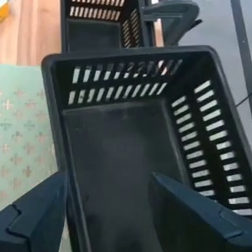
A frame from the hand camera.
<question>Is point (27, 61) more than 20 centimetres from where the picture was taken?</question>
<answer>yes</answer>
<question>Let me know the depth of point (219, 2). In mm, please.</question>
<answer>1824 millimetres</answer>
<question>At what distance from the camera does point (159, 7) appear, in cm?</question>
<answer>41.3 centimetres</answer>
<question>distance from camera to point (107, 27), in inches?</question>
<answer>16.5 inches</answer>
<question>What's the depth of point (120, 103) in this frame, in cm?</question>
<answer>21.1 centimetres</answer>
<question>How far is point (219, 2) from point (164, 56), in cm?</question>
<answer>188.5 centimetres</answer>
